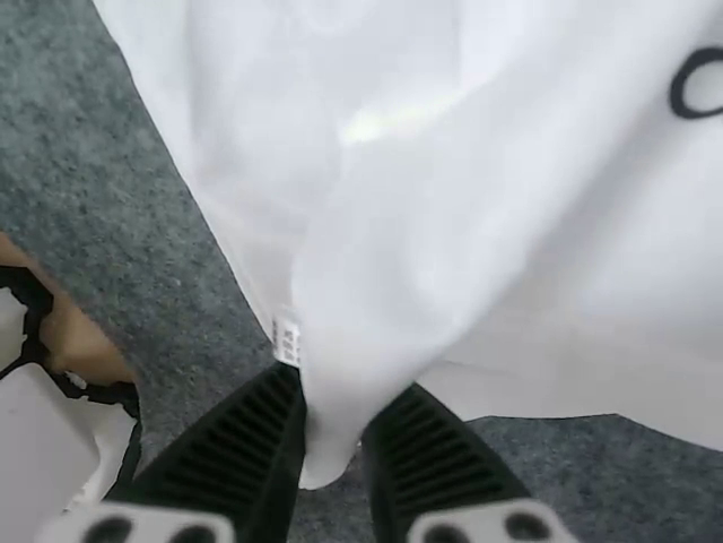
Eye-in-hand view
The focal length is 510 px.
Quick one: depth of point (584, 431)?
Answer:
approx. 14.2 cm
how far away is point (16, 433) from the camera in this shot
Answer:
approx. 14.4 cm
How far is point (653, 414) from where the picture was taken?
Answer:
approx. 13.4 cm
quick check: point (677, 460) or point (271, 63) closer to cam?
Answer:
point (271, 63)
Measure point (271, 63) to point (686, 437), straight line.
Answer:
approx. 14.0 cm
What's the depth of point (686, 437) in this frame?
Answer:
approx. 13.4 cm
